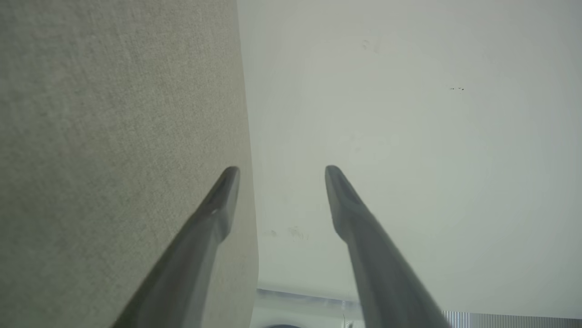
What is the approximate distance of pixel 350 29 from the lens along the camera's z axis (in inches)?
20.97

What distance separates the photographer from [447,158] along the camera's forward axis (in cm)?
69.5

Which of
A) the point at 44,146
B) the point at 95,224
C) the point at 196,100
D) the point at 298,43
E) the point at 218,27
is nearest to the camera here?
the point at 44,146

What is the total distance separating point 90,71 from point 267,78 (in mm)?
528

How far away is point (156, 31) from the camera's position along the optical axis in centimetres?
15.5

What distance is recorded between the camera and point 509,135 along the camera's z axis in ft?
2.077

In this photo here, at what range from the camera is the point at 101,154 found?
0.124m

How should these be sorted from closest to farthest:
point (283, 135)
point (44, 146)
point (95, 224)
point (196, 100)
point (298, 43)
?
point (44, 146) < point (95, 224) < point (196, 100) < point (298, 43) < point (283, 135)

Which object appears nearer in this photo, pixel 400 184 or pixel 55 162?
pixel 55 162

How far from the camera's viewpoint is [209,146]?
0.249m

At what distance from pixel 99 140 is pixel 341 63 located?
563 millimetres

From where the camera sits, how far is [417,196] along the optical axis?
0.786m

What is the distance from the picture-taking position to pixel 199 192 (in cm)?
23.5

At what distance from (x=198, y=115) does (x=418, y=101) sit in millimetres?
607

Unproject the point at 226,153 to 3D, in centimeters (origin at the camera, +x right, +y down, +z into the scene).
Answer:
(-8.3, -0.3, 30.1)

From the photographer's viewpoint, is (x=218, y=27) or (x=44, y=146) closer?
(x=44, y=146)

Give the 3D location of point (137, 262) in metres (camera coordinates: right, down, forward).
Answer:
(-0.109, 0.078, 0.159)

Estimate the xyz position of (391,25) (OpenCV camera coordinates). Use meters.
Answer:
(0.245, -0.309, 0.520)

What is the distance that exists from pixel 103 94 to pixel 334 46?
0.541 metres

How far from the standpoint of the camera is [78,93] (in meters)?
0.109

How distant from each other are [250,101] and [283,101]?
0.095 m

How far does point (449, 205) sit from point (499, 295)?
0.735m

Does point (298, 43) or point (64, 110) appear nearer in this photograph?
point (64, 110)
